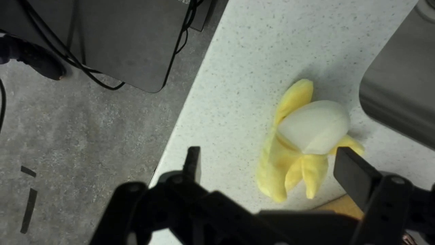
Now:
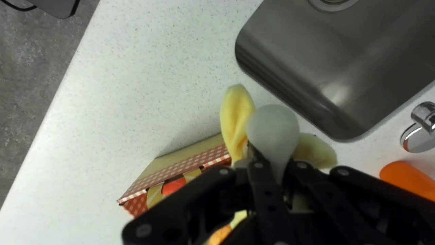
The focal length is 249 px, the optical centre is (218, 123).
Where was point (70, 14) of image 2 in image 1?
[162, 85]
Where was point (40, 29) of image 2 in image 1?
[117, 94]
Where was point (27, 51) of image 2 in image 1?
[107, 115]
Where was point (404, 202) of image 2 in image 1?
on the gripper
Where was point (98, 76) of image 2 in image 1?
hidden
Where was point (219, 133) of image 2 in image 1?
[342, 195]
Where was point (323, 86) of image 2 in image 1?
out of view
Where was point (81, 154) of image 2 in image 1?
hidden
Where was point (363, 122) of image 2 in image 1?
out of view
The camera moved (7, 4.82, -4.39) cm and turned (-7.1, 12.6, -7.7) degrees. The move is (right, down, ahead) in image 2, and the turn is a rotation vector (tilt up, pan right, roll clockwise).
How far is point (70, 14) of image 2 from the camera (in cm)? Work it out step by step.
Match in image 1: (162, 85)
Lens distortion: small
Without the rotation = (162, 85) rotated by (7.1, -12.6, 7.7) degrees = (106, 36)
Disparity in x = 106 − 70 = 36 px
Pixels from centre = 106 − 218 = -112 px
Depth = (focal length × move right − pixels from centre × move ahead) ÷ disparity = (249 × 7 − (-112) × (-4.39)) ÷ 36 = (1743 − 491.68) ÷ 36 = 1251.32 ÷ 36 = 34.8 cm
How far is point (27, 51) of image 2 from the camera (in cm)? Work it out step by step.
Match in image 1: (107, 115)
Lens distortion: small
Without the rotation = (107, 115) rotated by (7.1, -12.6, 7.7) degrees = (35, 59)
Disparity in x = 35 − 27 = 8 px, too small to triangulate
Estimated depth ≈ 120.6 cm
